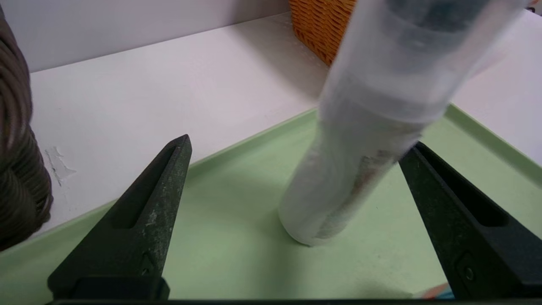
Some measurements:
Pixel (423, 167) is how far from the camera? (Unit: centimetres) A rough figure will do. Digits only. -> 10
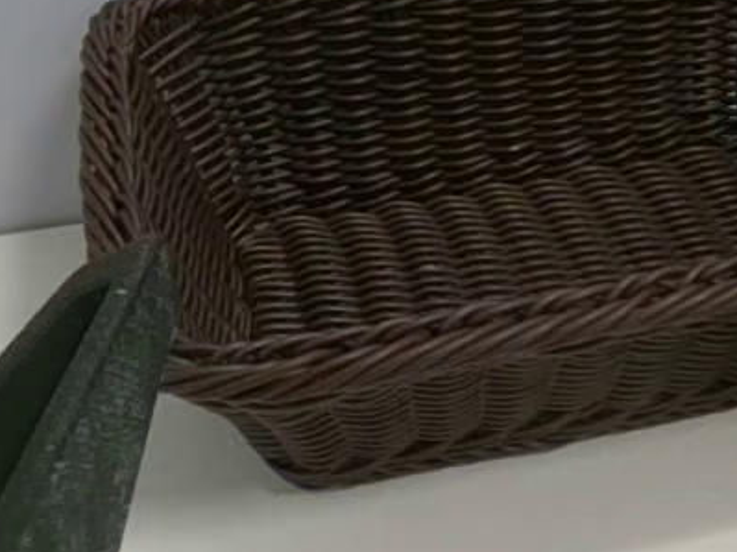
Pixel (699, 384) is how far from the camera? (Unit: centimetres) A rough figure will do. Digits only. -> 39
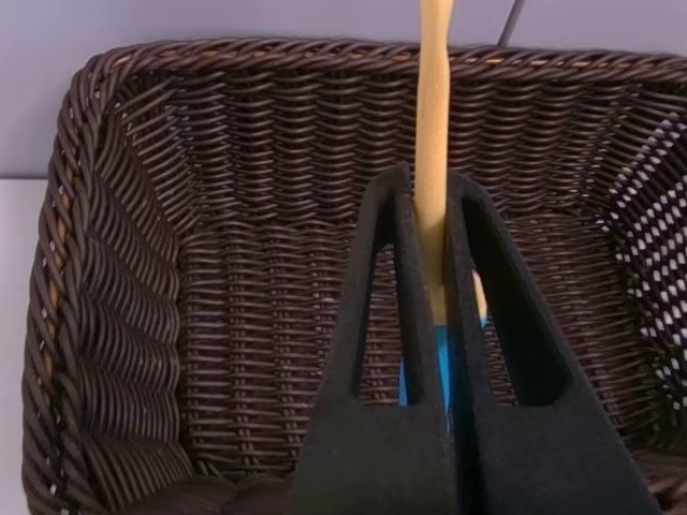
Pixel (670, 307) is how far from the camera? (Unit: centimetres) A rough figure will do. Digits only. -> 33
